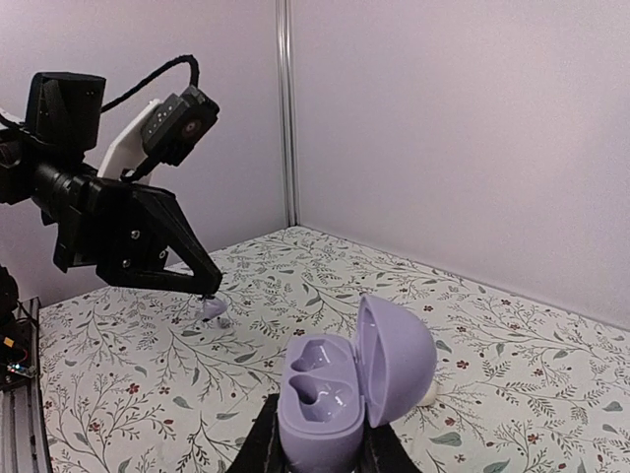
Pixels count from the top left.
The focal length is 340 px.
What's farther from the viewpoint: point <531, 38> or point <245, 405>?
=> Point <531, 38>.
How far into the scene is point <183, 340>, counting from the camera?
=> 18.1in.
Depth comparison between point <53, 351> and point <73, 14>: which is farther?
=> Point <73, 14>.
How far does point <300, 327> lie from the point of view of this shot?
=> 19.3in.
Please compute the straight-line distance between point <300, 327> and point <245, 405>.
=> 6.5in.
